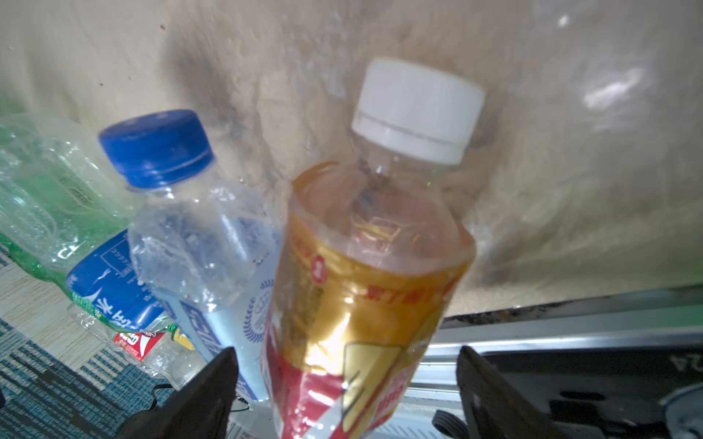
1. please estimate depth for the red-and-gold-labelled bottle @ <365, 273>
2.3 in
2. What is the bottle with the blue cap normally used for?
It is normally used for holding a drink such as water.
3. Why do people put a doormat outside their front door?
It lets people wipe dirt and water off their shoes before going inside.
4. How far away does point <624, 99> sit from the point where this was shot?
2.4 in
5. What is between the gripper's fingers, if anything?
A bottle with a gold and red label
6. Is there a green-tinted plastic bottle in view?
Yes, there is a green-tinted plastic bottle at the left.
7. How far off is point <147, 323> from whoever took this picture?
5.7 in
